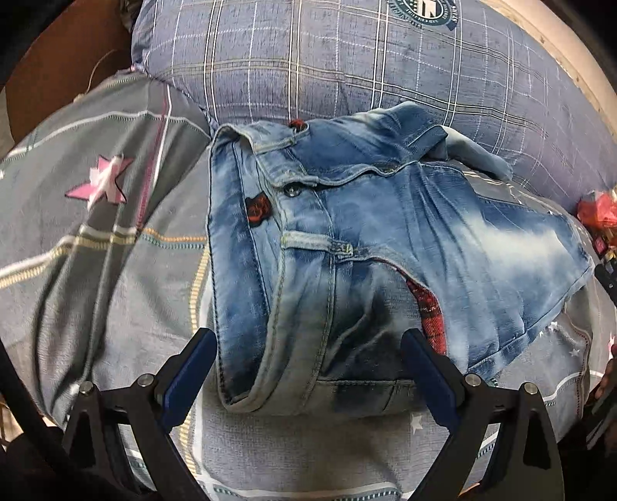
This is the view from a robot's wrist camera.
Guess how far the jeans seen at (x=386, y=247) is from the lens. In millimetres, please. 168
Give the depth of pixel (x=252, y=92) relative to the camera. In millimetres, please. 326
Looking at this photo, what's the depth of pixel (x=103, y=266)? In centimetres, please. 15.0
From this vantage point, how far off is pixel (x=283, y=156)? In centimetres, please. 25.0
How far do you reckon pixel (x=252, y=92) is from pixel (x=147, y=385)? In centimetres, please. 43.5
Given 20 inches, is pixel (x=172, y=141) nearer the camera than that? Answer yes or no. yes
